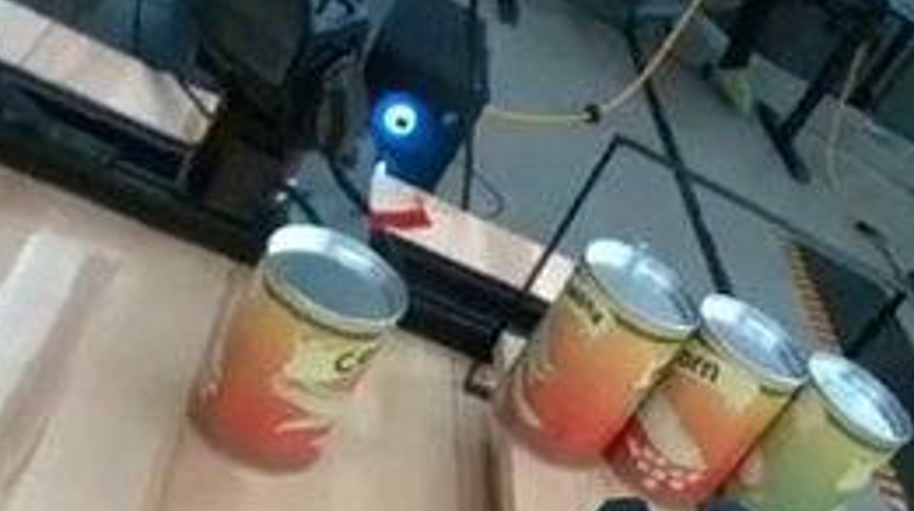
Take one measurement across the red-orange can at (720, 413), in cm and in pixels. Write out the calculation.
Real size ~ 5.9 cm
Edges: (663, 378), (758, 437)
Apparent size = sqrt((758 - 663)**2 + (437 - 378)**2) = 112 px
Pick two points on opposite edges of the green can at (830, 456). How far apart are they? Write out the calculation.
Real size ~ 5.7 cm
Edges: (777, 421), (868, 481)
Apparent size = sqrt((868 - 777)**2 + (481 - 421)**2) = 109 px
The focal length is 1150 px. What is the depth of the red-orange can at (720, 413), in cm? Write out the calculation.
Depth = focal length * real size / apparent size = 1150 * 5.9 / 112 = 60.6 cm
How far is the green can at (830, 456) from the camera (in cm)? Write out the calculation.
Depth = focal length * real size / apparent size = 1150 * 5.7 / 109 = 60.1 cm
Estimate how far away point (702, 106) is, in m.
4.408
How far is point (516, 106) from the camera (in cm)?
338.1
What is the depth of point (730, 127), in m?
4.374
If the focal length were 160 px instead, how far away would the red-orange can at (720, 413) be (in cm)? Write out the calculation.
Depth = focal length * real size / apparent size = 160 * 5.9 / 112 = 8.4 cm
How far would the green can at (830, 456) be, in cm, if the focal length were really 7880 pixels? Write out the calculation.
Depth = focal length * real size / apparent size = 7880 * 5.7 / 109 = 412.1 cm
